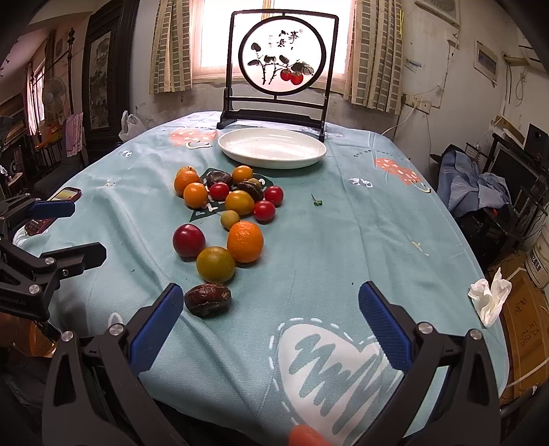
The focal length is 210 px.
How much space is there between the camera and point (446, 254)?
0.828ft

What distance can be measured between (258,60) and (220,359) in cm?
77.1

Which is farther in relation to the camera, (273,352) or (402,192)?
(402,192)

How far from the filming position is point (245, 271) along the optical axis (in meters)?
0.22

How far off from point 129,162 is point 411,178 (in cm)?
71.5

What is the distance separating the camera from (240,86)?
1129 millimetres

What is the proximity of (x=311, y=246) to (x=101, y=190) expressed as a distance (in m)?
0.39

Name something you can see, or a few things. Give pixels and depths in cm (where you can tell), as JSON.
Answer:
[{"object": "red plum", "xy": [188, 240], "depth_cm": 21.7}, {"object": "framed round painting", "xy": [277, 69], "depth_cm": 55.1}, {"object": "dark brown wrinkled fruit", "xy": [208, 300], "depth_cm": 15.9}, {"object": "yellow-green fruit", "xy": [215, 264], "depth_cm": 19.3}, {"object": "empty white plate", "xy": [271, 148], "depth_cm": 50.4}, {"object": "phone", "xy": [68, 194]}]

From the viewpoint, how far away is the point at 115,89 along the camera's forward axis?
101.5cm

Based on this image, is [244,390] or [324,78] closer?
[244,390]

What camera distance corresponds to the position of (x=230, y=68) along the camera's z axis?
1.847 feet

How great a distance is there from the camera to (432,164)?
109.7 centimetres

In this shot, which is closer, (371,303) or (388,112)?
(371,303)

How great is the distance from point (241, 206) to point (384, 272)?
8.06 inches

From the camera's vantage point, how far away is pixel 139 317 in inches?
2.79

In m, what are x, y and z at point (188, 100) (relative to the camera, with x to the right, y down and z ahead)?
(-0.593, -0.877, 1.223)

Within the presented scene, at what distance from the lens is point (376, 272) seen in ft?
0.74

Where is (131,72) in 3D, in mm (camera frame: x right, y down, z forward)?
(-1148, -1244, 1091)
